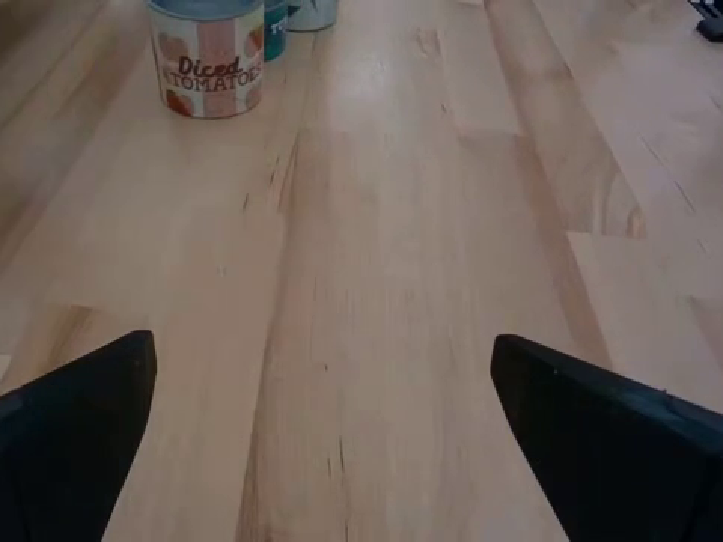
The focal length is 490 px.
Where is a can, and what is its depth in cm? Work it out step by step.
Pixel: (205, 32)
Edges: (155, 59), (262, 59)
Span in pixels = 262 - 155 = 107 px
Physical span ≈ 5.9 cm
Distance from the camera = focal length * physical span / span in pixels = 490 * 5.9 / 107 = 27.0 cm
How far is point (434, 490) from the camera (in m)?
0.163
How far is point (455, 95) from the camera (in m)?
0.318
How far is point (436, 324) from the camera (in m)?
0.205
